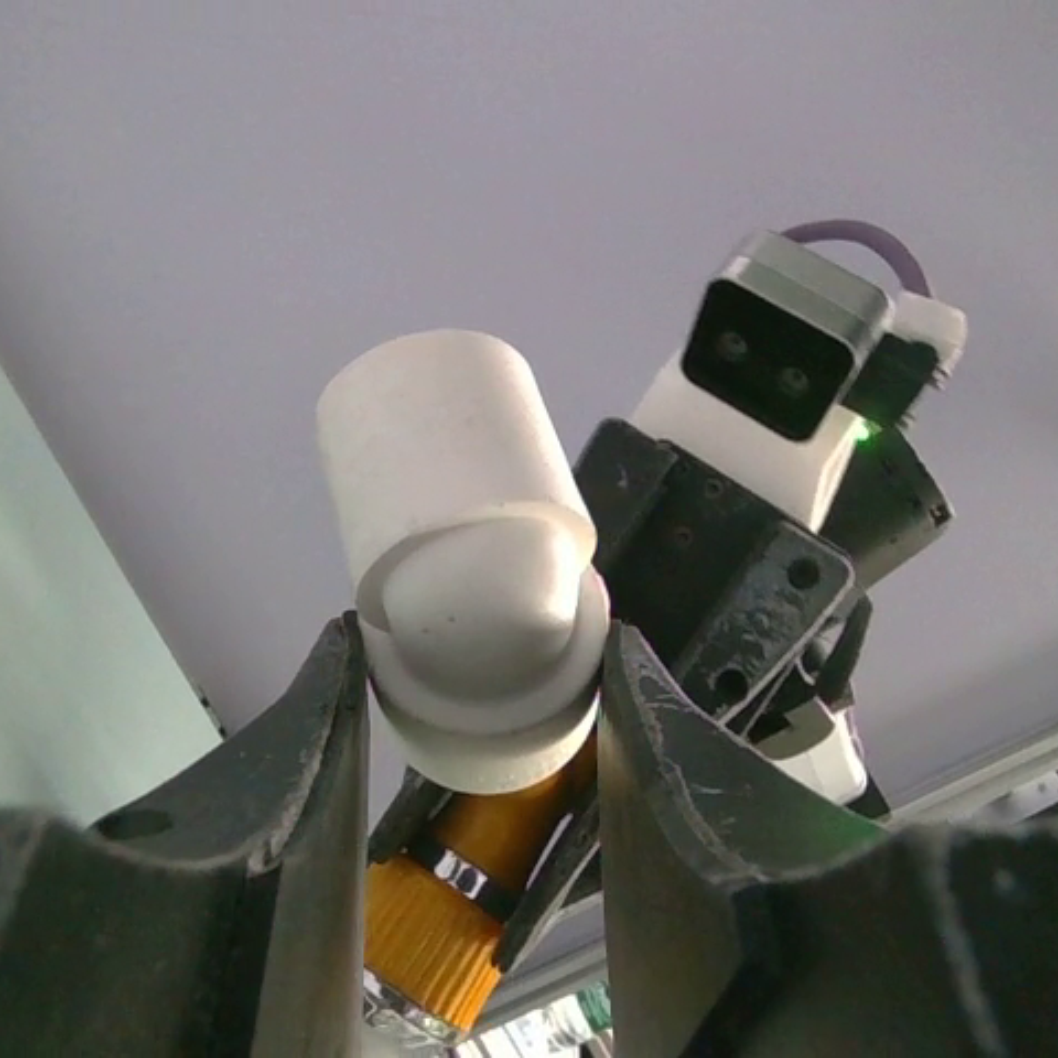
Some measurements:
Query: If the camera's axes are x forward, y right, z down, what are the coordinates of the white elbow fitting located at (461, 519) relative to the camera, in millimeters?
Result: (116, -6, -1)
